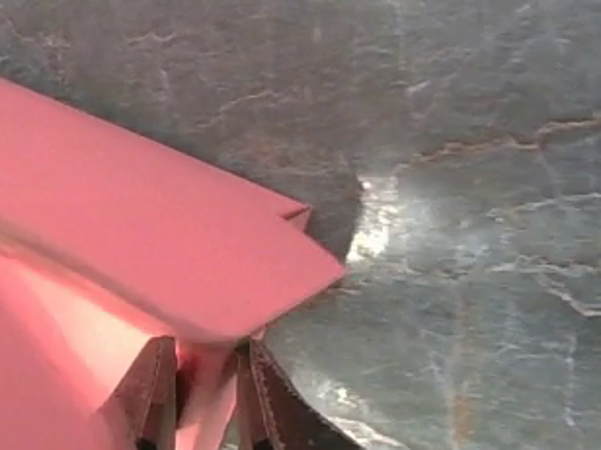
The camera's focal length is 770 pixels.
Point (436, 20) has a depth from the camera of 138 mm.
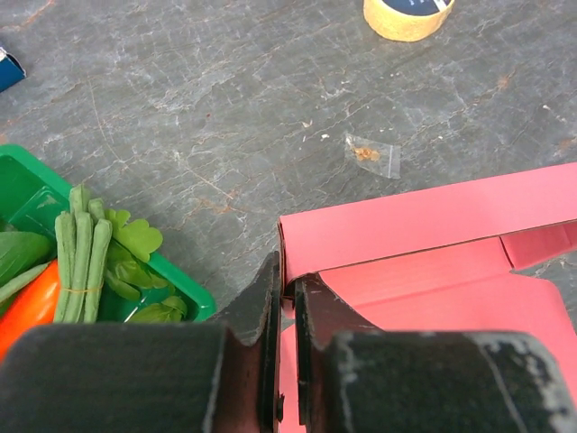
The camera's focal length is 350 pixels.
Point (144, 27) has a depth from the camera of 424 mm.
